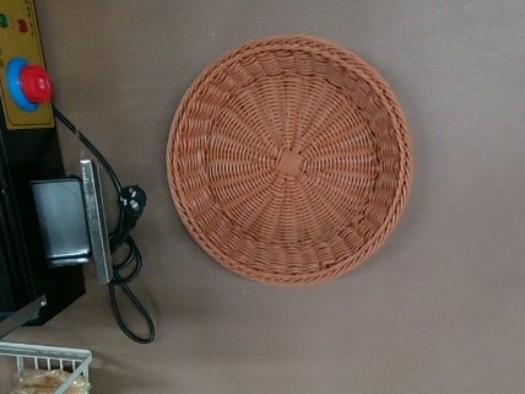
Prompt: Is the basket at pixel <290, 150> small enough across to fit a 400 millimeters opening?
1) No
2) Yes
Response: 2)

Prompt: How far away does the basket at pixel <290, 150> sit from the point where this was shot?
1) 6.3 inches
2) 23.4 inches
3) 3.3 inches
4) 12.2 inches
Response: 2)

